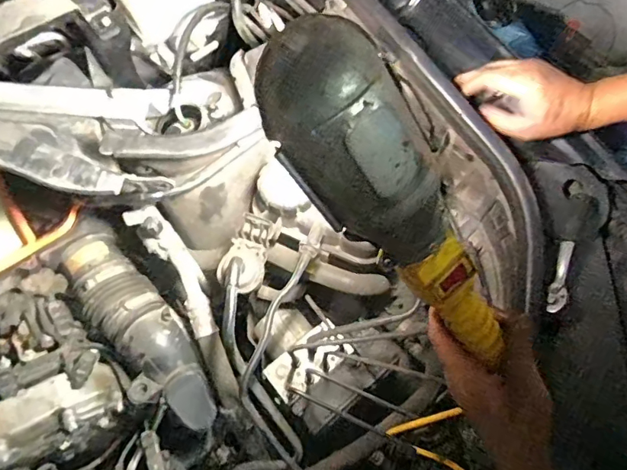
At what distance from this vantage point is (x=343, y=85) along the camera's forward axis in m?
0.25

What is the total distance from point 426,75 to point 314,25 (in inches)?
12.73

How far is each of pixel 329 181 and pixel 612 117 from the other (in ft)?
1.26

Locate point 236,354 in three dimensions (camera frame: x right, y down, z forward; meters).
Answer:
(-0.078, 0.120, 0.479)

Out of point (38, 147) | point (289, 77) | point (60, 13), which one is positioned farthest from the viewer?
point (60, 13)

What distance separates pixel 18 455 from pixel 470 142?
1.911 ft

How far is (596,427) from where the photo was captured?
46.2cm

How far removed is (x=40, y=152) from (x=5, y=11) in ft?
0.61

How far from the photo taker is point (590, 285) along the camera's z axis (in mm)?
514

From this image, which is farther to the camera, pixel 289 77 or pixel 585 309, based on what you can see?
pixel 585 309

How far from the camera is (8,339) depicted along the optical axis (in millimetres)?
579

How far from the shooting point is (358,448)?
541 mm

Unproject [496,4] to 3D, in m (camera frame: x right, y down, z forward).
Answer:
(0.699, -0.877, 1.812)

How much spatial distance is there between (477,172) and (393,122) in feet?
1.15

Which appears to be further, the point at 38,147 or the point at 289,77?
the point at 38,147

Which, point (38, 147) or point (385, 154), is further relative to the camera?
point (38, 147)

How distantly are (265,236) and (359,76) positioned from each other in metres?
0.30

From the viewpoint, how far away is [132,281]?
568mm

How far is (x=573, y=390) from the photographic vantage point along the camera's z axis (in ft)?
1.57

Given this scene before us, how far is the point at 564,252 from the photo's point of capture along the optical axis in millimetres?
508

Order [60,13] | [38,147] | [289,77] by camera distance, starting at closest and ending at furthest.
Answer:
[289,77] < [38,147] < [60,13]

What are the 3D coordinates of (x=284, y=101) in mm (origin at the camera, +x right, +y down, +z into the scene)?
(-15, -72, 254)

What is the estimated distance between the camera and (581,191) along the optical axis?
0.55 metres
